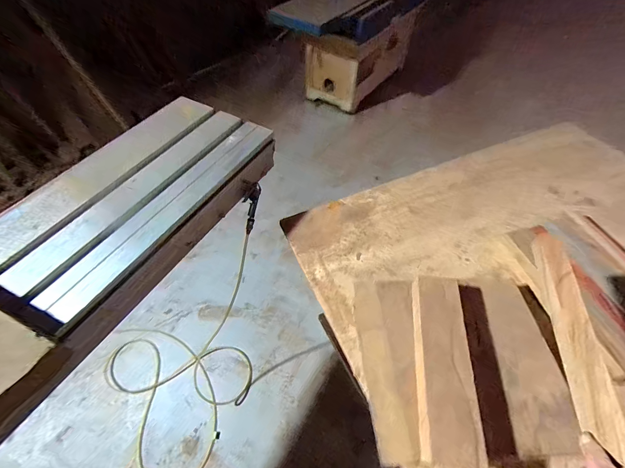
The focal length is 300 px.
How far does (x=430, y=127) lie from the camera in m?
2.250

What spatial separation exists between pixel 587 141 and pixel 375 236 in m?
1.043

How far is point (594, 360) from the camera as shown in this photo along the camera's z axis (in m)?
0.426

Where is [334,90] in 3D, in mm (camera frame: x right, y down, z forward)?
(183, -1170, 2427)

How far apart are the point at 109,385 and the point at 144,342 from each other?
7.88 inches

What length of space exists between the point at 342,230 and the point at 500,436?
21.95 inches

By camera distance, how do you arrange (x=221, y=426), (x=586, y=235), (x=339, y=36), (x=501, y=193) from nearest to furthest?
1. (x=586, y=235)
2. (x=501, y=193)
3. (x=221, y=426)
4. (x=339, y=36)

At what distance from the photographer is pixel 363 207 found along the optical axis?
36.25 inches

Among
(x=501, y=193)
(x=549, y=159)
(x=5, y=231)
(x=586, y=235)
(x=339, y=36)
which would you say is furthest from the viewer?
(x=339, y=36)

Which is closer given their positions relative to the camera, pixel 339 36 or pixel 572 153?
pixel 572 153

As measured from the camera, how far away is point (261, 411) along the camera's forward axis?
1218 millimetres

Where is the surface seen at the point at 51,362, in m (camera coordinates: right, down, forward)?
(-0.418, 0.206, 0.479)

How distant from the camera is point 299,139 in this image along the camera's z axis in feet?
6.592

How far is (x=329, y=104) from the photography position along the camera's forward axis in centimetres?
258.5

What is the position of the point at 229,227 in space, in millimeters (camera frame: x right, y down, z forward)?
(-480, -37, 1718)

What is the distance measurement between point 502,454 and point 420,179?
2.422ft

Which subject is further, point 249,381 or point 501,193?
point 249,381

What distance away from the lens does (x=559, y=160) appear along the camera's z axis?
3.423 feet

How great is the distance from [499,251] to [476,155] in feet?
1.535

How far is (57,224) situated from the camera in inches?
25.96

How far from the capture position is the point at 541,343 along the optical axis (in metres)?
0.601

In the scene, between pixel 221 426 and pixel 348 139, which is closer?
pixel 221 426

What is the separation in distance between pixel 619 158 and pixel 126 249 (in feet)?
5.065
